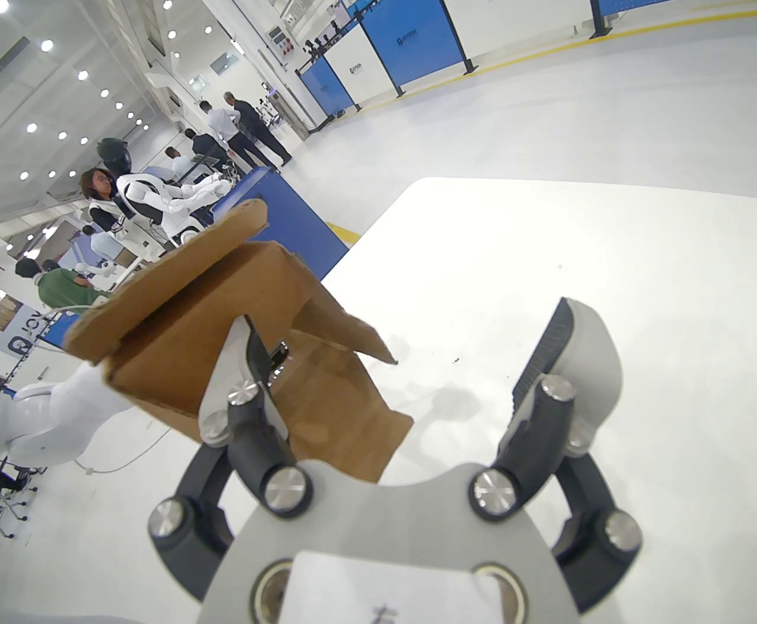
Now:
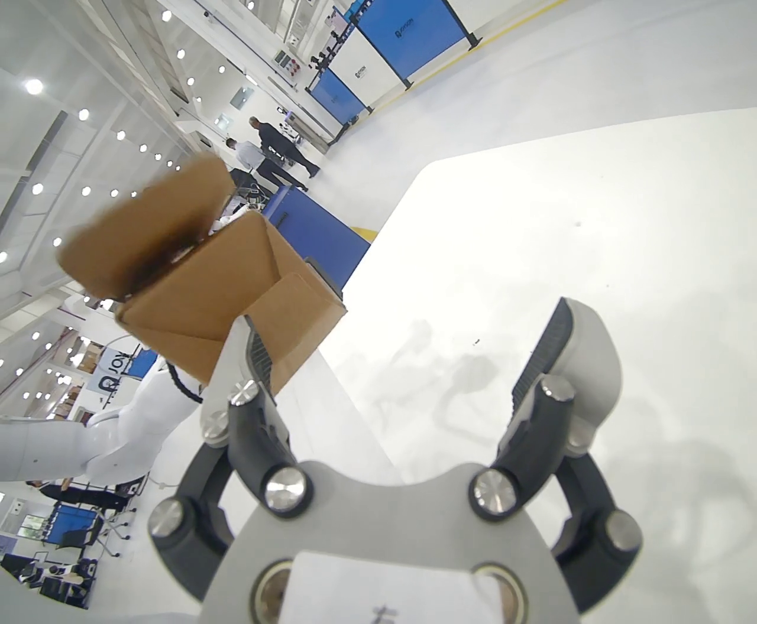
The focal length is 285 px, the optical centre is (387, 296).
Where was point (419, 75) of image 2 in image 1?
[413, 86]
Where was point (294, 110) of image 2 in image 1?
[279, 89]
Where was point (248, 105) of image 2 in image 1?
[229, 73]
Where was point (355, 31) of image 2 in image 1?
[357, 27]
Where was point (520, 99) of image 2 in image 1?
[502, 133]
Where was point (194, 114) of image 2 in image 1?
[169, 69]
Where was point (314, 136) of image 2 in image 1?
[296, 120]
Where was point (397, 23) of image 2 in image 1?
[400, 31]
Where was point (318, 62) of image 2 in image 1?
[313, 48]
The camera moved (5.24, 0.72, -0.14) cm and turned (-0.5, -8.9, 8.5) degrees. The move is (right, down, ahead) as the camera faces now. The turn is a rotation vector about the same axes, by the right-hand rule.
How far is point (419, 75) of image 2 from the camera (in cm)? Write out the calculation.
In image 1: (413, 86)
Lens distortion: small
Without the rotation = (413, 86) rotated by (0.5, 8.9, -8.5) degrees = (426, 73)
Parallax in x = 426 - 419 = 7 px, too small to triangulate
Depth by eye ~ 400.5 cm
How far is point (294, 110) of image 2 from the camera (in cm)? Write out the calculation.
In image 1: (279, 89)
Lens distortion: too large to triangulate
Depth by eye ~ 511.6 cm
